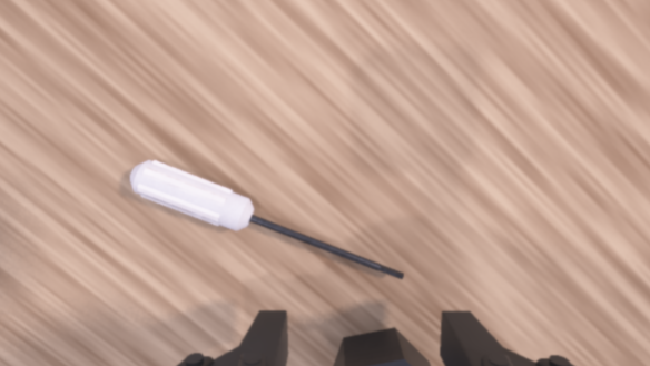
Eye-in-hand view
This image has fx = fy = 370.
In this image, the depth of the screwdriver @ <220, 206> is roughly 13.2cm.
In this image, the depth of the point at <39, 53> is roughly 13.4cm.
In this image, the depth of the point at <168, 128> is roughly 13.9cm.
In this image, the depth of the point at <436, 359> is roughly 15.7cm.
